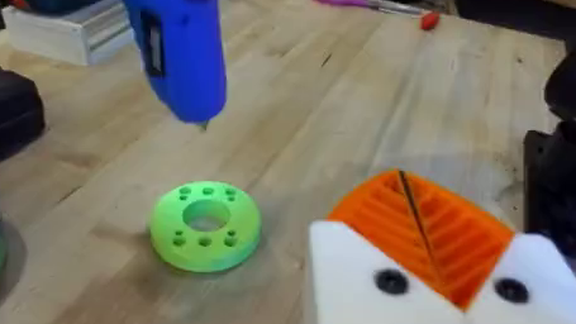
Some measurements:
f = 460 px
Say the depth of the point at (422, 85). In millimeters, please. 645 mm
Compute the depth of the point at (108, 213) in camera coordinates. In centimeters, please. 38.7 cm
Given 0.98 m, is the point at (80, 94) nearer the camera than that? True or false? true
